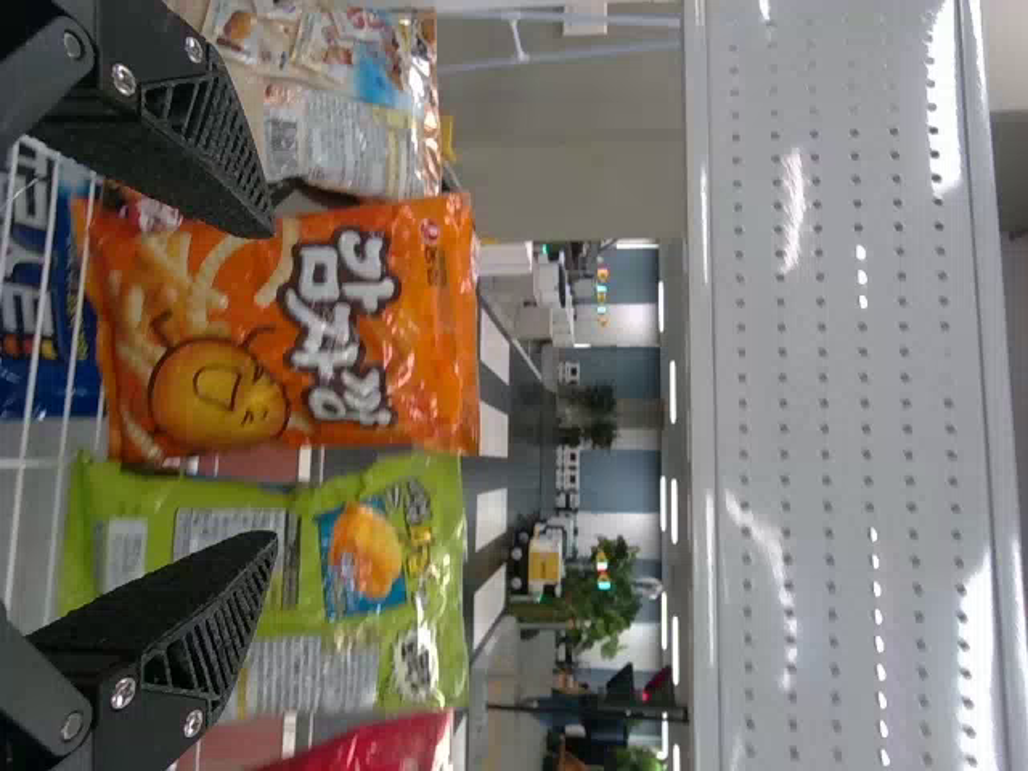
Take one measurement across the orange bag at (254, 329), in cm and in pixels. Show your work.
Physical size ≈ 22.2 cm
Edge pixels: (98, 334), (475, 324)
Size in pixels = √((475 − 98)² + (334 − 324)²) = 377 px
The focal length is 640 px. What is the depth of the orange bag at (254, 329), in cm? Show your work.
Depth = focal length × physical size / size in pixels = 640 × 22.2 / 377 = 37.7 cm
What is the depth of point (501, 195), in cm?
208.1
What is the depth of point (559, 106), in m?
1.708
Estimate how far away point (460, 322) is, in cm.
41.5
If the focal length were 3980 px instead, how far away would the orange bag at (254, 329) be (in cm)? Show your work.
Depth = focal length × physical size / size in pixels = 3980 × 22.2 / 377 = 234.4 cm
